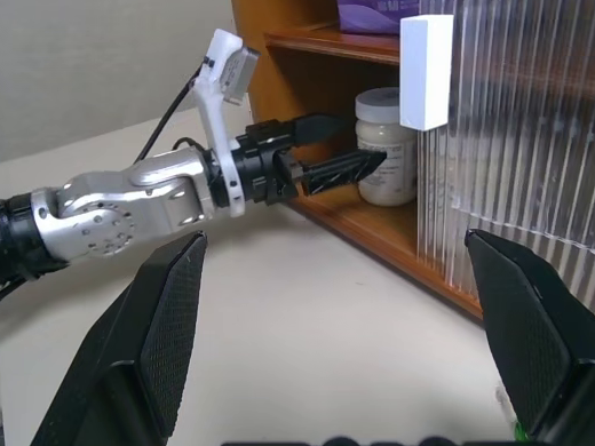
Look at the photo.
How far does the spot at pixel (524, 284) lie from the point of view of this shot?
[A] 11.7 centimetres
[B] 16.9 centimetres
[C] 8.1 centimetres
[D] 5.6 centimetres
[C]
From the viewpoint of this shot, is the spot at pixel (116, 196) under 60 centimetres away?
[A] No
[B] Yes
[B]
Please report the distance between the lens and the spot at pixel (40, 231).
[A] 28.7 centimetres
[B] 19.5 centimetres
[A]
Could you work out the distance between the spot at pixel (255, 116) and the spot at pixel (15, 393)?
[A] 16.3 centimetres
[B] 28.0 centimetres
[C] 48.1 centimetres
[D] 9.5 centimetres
[B]
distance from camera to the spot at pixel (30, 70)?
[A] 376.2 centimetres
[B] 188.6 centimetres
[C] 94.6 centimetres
[C]
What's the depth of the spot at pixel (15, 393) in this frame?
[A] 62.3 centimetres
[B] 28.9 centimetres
[B]
